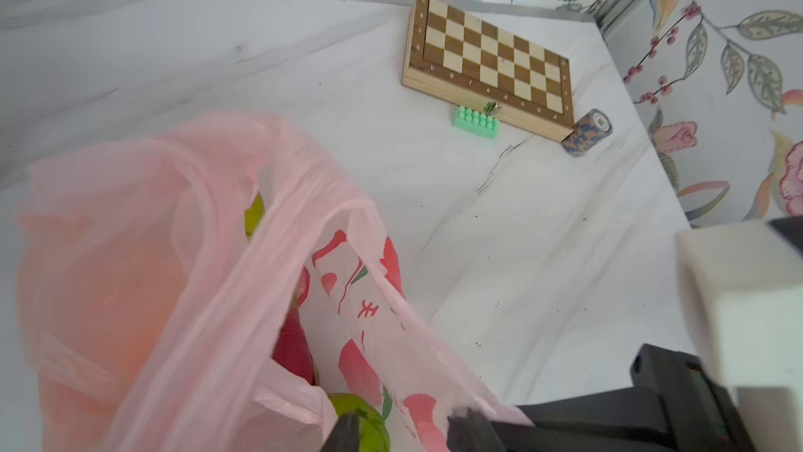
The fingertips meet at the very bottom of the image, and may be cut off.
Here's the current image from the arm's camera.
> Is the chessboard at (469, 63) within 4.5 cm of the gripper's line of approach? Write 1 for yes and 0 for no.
0
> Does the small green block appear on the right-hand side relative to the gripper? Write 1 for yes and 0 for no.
1
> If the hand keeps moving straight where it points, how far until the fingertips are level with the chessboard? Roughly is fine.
around 43 cm
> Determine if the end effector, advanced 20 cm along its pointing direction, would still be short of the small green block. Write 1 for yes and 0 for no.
1
